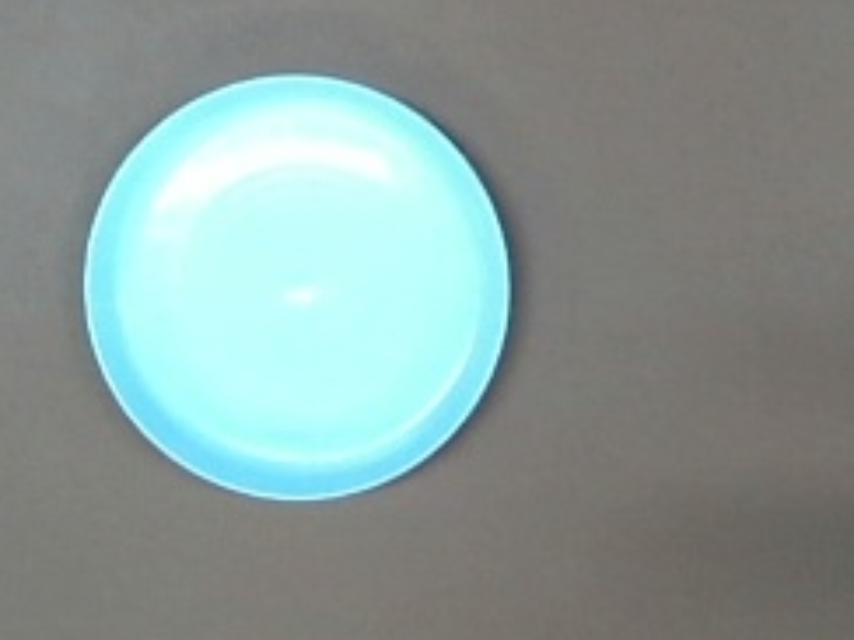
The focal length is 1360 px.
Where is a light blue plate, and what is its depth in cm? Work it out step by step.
Location: (299, 278)
Edge pixels: (85, 288), (509, 288)
Size in pixels = 509 - 85 = 424 px
Physical size ≈ 18.6 cm
Distance from the camera = focal length * physical size / size in pixels = 1360 * 18.6 / 424 = 59.7 cm
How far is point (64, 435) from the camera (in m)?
0.613
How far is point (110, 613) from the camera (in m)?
0.617
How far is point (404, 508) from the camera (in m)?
0.614
